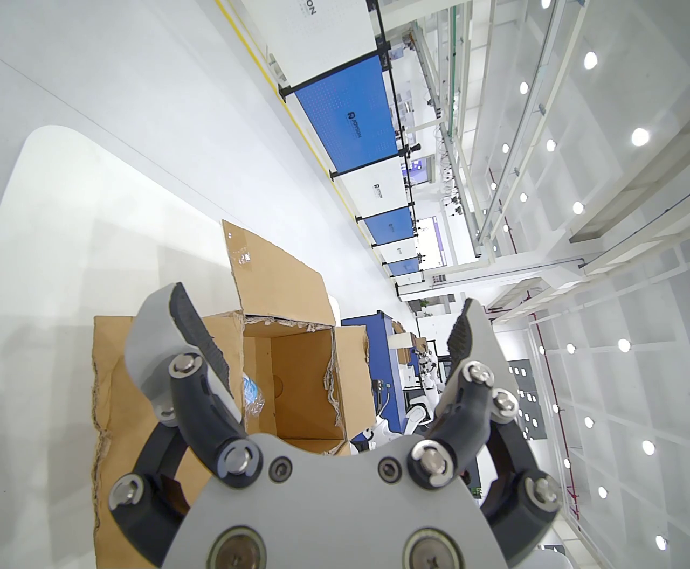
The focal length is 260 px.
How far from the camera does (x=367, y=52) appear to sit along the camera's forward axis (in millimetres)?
2292

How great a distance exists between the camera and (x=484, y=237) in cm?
638.5

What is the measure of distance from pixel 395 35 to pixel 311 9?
13.975ft

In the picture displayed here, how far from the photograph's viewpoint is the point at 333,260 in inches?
128.26

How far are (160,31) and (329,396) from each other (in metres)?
2.018

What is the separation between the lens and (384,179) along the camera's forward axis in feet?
13.113

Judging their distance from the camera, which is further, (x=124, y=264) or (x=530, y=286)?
(x=530, y=286)

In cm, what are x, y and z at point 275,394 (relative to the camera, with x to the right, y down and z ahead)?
(-13.5, 23.2, 57.8)

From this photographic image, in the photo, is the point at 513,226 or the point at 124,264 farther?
the point at 513,226

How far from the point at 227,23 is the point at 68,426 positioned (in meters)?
2.884

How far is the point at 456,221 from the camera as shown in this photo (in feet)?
21.680

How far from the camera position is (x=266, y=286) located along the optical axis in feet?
1.077

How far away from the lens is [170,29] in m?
1.326

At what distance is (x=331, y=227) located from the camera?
3421 mm

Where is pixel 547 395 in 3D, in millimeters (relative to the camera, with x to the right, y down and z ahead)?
(5352, 2637, 6219)

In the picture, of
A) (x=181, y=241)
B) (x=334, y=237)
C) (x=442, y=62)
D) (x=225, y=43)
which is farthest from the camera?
(x=442, y=62)

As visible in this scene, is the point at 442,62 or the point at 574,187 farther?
the point at 442,62

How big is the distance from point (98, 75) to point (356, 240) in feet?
12.879

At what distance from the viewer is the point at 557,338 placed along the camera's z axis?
20.118 ft

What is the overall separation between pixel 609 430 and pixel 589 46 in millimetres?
6600

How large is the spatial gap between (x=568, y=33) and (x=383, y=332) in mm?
4642

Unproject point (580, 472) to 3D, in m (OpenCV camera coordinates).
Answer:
(5.705, 4.237, 5.430)

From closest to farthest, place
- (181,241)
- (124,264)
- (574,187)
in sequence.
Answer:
(124,264)
(181,241)
(574,187)
